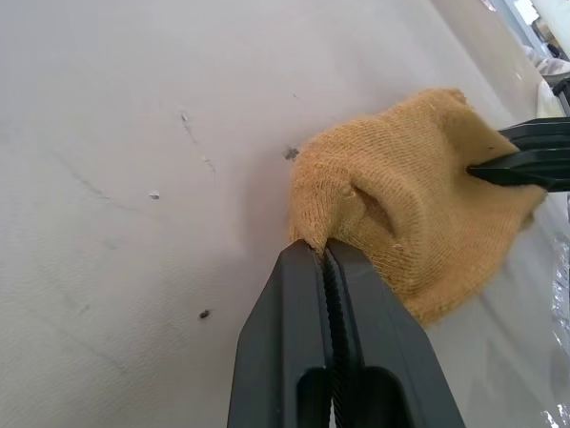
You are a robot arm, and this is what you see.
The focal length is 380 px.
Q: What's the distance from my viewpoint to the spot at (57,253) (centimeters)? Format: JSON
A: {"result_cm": 7.3}
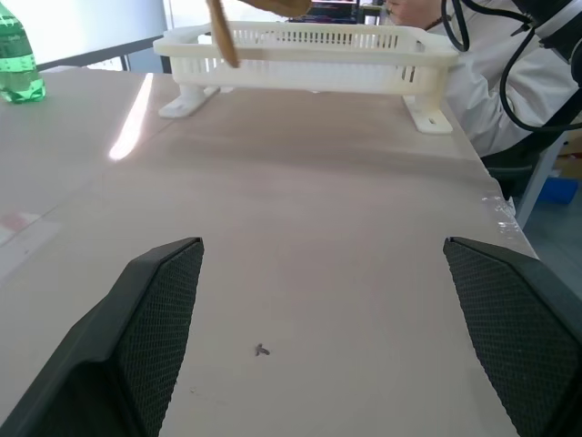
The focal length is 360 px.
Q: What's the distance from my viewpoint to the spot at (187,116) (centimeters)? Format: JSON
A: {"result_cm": 50.1}
